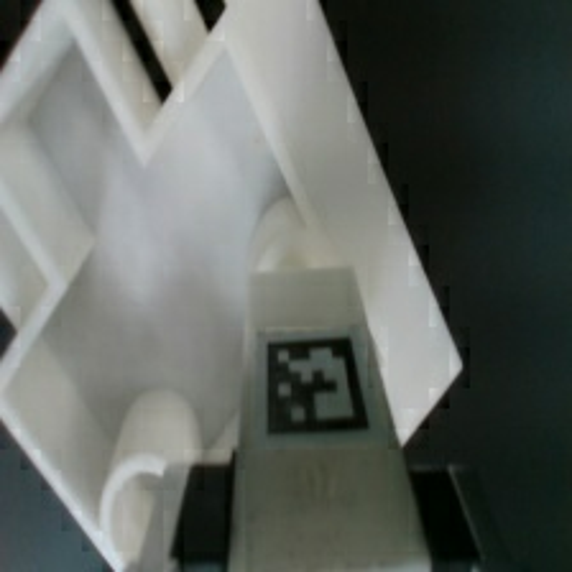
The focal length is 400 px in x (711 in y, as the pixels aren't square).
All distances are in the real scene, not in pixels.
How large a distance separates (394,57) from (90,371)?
13.8 centimetres

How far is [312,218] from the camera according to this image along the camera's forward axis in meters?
0.13

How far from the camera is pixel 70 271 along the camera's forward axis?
0.13 metres

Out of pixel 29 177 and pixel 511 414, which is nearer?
pixel 29 177

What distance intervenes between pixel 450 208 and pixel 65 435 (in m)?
0.16

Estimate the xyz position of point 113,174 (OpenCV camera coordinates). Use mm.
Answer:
(-65, -22, 149)

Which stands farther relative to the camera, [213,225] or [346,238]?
[213,225]

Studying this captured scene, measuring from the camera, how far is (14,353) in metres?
0.13

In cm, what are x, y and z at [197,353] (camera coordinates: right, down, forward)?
(-3.8, 1.7, 16.7)

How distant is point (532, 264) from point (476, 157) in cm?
4.0

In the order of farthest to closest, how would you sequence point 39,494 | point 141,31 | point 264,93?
point 39,494, point 141,31, point 264,93

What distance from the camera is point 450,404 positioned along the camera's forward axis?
184 millimetres

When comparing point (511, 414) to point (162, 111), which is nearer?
point (162, 111)

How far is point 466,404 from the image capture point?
0.18 metres

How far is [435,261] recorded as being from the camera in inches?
6.64

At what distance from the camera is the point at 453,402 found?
184mm

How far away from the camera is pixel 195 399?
0.563ft

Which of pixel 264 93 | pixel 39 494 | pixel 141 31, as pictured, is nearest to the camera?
pixel 264 93

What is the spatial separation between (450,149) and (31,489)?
0.626 ft

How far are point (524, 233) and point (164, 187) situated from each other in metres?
0.15

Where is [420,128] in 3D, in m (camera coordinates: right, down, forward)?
(0.050, -0.033, 0.157)

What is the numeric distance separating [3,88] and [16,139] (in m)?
0.02

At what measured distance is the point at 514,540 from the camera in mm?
204
